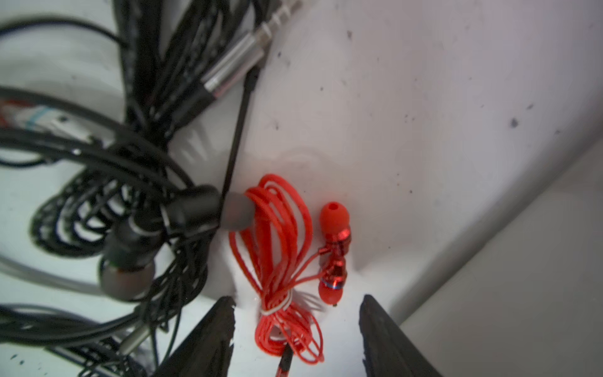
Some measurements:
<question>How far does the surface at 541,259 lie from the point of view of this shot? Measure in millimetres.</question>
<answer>84 mm from the camera.</answer>
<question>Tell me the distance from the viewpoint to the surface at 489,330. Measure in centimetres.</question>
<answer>The surface at 489,330 sits about 8.7 cm away.</answer>
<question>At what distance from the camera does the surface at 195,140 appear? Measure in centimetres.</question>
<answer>6.8 cm from the camera.</answer>
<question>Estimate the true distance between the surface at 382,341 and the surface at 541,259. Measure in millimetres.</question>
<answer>Just about 73 mm.</answer>
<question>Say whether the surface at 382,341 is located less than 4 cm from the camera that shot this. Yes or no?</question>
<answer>No.</answer>
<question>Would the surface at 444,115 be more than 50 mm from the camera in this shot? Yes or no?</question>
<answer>Yes.</answer>
